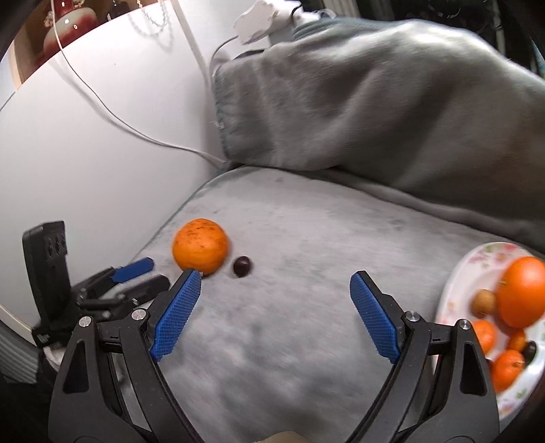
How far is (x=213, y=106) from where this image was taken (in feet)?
1.181

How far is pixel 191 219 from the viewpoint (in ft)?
1.095

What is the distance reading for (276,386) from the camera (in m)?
0.137

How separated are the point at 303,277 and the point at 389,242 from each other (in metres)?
0.101

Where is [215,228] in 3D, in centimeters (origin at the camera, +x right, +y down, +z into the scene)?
(-7.1, 1.6, 25.0)

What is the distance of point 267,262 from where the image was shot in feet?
0.774

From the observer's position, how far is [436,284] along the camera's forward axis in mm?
150

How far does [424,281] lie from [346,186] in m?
0.167

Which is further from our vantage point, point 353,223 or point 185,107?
point 185,107

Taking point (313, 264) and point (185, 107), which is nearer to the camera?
point (313, 264)

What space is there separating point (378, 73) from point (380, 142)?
8.1 cm

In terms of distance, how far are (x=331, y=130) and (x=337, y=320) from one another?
0.204 metres

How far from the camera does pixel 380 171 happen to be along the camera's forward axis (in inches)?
9.62

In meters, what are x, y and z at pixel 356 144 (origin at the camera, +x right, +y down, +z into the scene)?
(0.096, -0.082, 0.220)

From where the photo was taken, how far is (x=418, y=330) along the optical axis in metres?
0.057

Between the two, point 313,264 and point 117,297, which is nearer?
point 117,297

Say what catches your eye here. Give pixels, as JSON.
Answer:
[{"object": "large orange fruit", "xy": [523, 291]}, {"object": "white cable", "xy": [132, 129]}]

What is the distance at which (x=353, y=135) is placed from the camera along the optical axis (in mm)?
210
